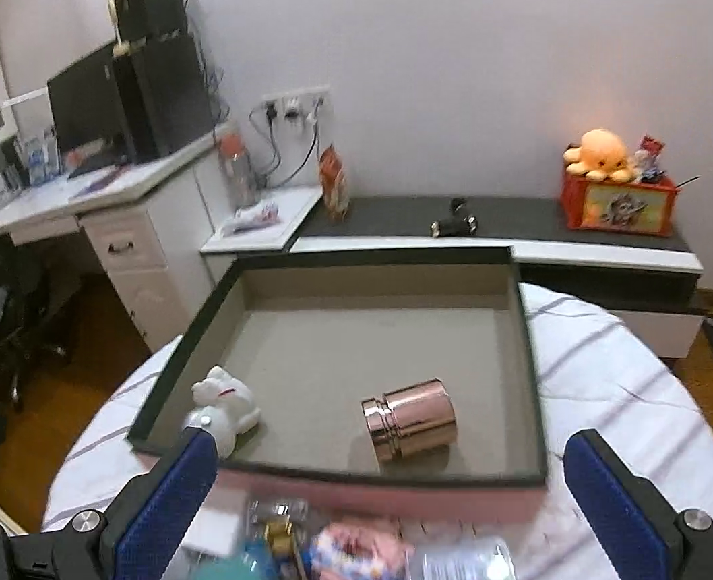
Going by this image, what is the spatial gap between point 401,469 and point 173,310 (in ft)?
3.67

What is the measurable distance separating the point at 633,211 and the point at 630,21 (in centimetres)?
58.5

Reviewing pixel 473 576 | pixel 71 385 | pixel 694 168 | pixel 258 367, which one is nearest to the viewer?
pixel 473 576

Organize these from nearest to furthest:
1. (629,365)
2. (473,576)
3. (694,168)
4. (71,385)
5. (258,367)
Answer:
(473,576), (629,365), (258,367), (694,168), (71,385)

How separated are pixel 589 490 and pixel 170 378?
0.31m

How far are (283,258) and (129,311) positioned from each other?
1.09 metres

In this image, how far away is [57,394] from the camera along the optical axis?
1.43m

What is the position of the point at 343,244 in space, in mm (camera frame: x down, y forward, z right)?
(-126, 1151, -37)

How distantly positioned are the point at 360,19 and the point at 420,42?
0.625 ft

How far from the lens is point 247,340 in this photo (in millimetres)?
399

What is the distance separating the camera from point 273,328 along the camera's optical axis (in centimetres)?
40.7

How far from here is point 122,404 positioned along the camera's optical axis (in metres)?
0.35

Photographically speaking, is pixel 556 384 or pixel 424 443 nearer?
pixel 424 443

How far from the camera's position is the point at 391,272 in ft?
1.32

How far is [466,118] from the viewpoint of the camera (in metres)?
1.16

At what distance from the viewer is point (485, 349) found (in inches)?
13.33

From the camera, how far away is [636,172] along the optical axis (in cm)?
95.9

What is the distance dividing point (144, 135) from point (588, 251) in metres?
1.30

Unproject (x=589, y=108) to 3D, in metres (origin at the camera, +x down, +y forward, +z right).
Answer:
(-0.561, 1.022, 0.684)

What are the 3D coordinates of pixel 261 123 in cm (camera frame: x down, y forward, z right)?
(-57.3, 132.6, -33.0)

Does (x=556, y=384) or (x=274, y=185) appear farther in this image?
(x=274, y=185)

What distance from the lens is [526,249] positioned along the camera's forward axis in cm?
100.4

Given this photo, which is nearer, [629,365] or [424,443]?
[424,443]
